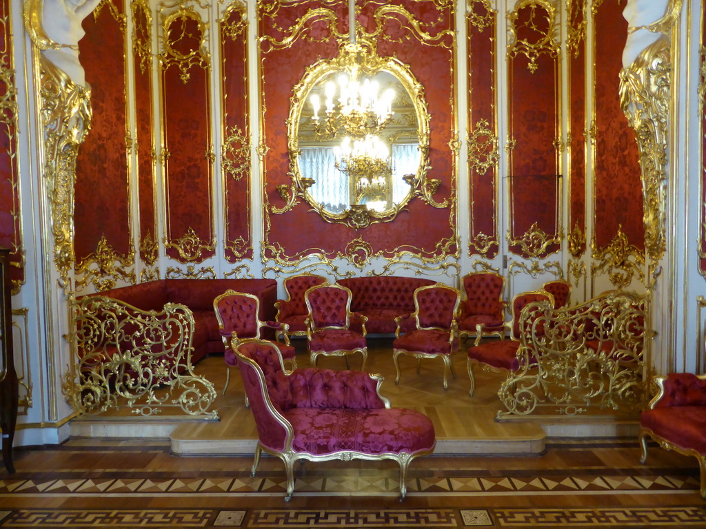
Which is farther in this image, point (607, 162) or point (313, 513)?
point (607, 162)

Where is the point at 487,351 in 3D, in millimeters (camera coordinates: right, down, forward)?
(1193, 776, 4891)

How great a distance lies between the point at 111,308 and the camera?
4801 mm

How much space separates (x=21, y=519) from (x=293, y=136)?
5452mm

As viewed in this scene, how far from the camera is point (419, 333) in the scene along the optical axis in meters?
5.57

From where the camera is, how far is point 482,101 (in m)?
7.34

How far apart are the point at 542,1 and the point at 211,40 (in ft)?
14.5

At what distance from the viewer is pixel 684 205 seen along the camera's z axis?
3.97 meters

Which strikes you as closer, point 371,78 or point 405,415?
point 405,415

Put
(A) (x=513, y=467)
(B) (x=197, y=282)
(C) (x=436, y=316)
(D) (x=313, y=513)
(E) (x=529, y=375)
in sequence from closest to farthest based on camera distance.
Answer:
1. (D) (x=313, y=513)
2. (A) (x=513, y=467)
3. (E) (x=529, y=375)
4. (C) (x=436, y=316)
5. (B) (x=197, y=282)

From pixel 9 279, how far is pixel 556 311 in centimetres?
399

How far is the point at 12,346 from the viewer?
3.87 meters

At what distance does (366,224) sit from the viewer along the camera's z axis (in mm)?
7480

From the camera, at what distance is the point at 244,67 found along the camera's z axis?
7.41m

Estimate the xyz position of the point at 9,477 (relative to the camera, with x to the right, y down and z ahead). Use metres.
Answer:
(-2.29, 1.42, 3.66)

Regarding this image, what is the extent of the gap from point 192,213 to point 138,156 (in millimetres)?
1033

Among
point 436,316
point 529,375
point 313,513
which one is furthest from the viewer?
point 436,316

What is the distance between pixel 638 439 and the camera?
12.8ft

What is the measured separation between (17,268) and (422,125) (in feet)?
16.7

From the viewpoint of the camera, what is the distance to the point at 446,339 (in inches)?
209

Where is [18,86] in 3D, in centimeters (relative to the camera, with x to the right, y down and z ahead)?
(-248, -132, 407)

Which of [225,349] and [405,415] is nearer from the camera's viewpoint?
[405,415]

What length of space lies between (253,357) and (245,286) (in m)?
3.82
